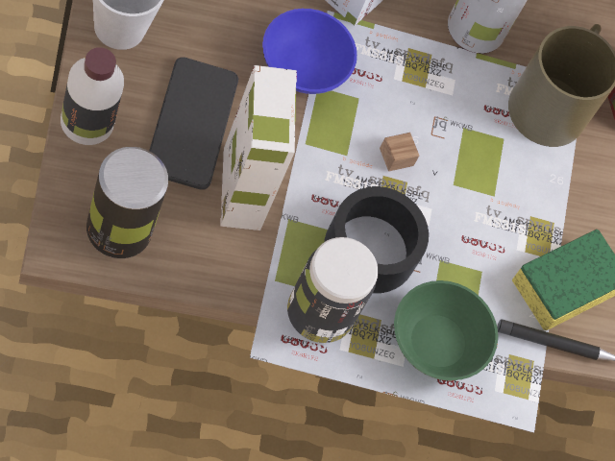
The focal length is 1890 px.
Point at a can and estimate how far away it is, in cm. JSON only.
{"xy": [126, 202], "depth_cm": 176.9}
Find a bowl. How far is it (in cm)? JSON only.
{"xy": [446, 330], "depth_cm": 191.3}
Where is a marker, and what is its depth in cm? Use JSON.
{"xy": [553, 341], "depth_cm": 192.3}
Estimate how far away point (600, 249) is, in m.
1.954
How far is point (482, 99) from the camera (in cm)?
204.7
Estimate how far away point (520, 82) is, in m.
2.015
